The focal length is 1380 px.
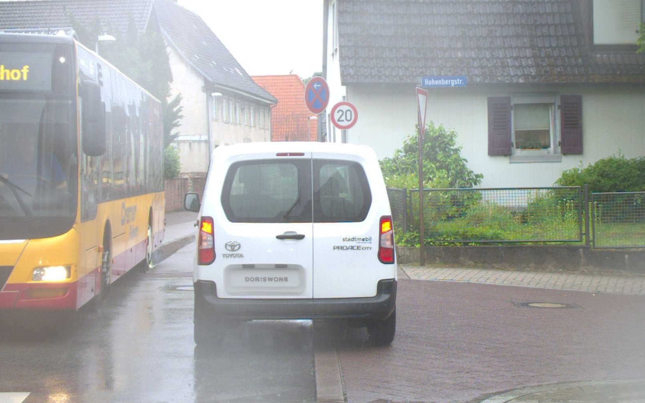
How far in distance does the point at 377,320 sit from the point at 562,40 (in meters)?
20.0

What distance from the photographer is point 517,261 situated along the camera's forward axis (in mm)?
20074

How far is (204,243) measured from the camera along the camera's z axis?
12722 millimetres

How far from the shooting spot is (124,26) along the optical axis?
55939 millimetres

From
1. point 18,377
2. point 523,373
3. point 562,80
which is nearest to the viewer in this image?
point 523,373

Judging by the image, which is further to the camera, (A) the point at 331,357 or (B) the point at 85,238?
(B) the point at 85,238

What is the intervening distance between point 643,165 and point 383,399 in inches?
727

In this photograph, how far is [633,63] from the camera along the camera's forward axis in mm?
29932

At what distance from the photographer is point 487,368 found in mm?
11313

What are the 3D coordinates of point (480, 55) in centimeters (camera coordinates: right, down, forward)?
(346, -319, 3020)

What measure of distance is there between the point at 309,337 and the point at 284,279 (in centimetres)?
52

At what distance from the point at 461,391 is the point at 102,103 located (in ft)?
14.5

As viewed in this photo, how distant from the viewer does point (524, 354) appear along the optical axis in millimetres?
12262

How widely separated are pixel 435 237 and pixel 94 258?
28.1 ft

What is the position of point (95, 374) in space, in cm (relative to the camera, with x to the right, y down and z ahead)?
(-208, 158, 1267)

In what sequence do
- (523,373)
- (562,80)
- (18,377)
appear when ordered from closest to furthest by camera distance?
(523,373)
(18,377)
(562,80)

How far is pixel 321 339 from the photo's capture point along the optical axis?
11.5m

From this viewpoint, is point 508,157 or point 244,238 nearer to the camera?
point 244,238

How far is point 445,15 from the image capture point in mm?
30812

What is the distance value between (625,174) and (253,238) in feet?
54.7

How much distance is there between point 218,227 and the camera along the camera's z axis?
11.7 meters

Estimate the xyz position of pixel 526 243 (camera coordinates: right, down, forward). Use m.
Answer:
(2.96, 0.61, 20.05)

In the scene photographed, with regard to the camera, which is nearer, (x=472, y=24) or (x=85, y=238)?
(x=85, y=238)
